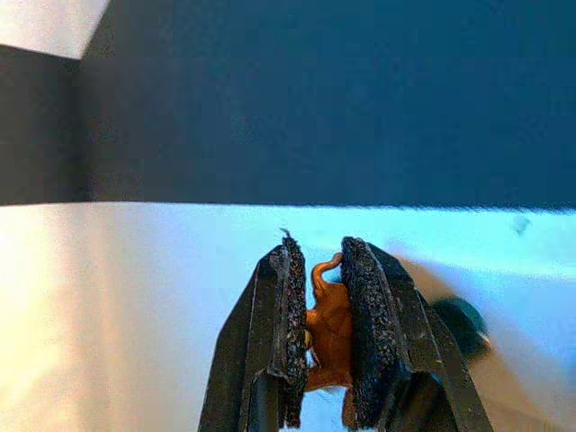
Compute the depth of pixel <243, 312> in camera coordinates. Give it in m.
About 0.080 metres from the camera.
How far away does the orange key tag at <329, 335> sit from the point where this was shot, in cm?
About 9.2 centimetres from the camera.
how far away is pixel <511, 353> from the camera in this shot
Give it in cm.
Roughly 9.0 centimetres from the viewpoint.
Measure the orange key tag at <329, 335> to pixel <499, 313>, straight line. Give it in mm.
Roughly 43 millimetres.
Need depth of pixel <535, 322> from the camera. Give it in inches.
Depth: 3.4 inches.
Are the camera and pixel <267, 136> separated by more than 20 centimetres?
No
